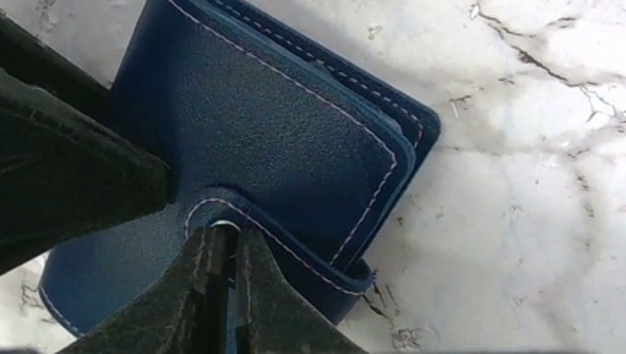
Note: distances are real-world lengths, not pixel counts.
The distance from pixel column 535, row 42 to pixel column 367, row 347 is 0.087 meters.
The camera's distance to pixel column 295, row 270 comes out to 0.147 meters.
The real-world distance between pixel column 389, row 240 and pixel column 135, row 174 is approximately 0.064 meters.
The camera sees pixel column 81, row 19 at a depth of 0.170 meters.
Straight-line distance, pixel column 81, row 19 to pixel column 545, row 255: 0.135 meters.
